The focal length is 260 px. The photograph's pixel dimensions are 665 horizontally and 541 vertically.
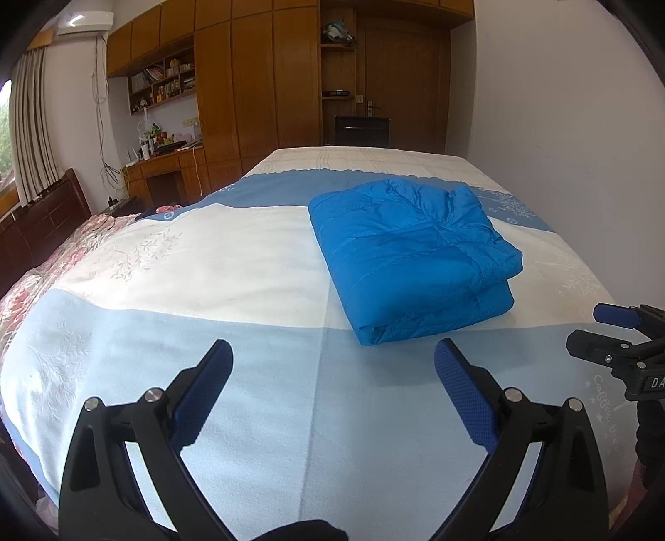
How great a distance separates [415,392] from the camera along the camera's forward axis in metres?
0.237

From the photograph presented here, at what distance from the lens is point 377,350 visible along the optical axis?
28.1 cm

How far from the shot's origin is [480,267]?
0.812 ft

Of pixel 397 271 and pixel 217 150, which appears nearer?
pixel 397 271

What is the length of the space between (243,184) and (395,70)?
234.6cm

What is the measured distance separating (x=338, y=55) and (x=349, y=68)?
0.165 meters

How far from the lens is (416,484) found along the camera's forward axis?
0.160m

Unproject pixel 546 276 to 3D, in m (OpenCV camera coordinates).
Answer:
(0.419, 0.006, 0.374)

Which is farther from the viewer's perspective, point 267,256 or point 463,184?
point 463,184

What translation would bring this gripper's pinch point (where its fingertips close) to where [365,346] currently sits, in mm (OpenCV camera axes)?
(39, 48, 155)

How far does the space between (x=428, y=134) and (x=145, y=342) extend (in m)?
2.941

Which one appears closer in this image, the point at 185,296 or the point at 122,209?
the point at 185,296

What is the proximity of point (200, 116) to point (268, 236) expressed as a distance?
195.9cm

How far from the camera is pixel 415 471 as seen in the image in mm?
170

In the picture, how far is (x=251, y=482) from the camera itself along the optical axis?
163mm

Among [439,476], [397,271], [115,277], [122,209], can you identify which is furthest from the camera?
[122,209]

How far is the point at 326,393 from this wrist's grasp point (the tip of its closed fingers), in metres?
0.139

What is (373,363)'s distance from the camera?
0.268m

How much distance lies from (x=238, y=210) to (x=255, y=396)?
448mm

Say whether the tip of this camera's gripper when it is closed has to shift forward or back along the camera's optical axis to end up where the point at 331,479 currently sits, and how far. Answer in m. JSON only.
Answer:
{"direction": "forward", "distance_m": 0.039}

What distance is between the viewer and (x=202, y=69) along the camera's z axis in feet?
4.583

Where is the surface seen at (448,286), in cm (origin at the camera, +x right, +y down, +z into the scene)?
(12.1, 1.2, 24.8)

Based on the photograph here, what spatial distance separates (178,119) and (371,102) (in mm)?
2023

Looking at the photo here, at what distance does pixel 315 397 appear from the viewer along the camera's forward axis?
0.778 feet

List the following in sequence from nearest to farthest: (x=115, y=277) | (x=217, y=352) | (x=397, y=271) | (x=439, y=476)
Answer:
(x=217, y=352), (x=439, y=476), (x=397, y=271), (x=115, y=277)

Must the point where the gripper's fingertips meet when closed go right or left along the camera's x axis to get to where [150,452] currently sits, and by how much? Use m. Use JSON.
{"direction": "left", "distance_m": 0.045}

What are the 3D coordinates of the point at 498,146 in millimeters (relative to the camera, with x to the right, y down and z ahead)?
(1202, -911, 1401)
